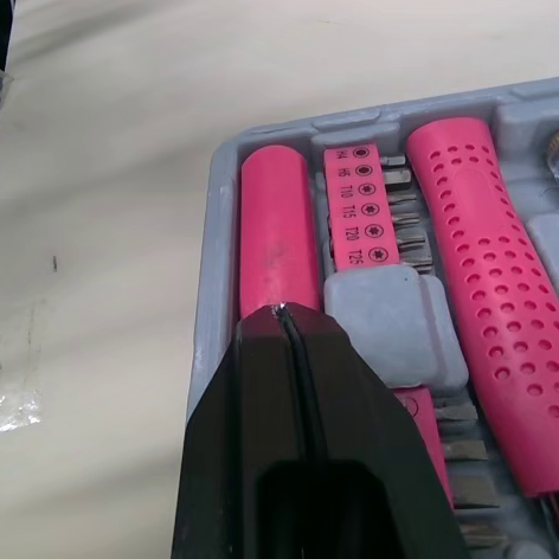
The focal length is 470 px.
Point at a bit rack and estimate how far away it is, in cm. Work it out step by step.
Position in the image: (361, 209)
Edges: (329, 209), (388, 202)
Apparent span = sqrt((388 - 329)^2 + (209 - 202)^2) = 59 px
True span ≈ 1.6 cm
Distance from the camera = focal length * true span / apparent span = 470 * 1.6 / 59 = 12.7 cm
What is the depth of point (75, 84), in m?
0.239
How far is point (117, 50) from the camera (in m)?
0.251
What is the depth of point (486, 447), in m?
0.096
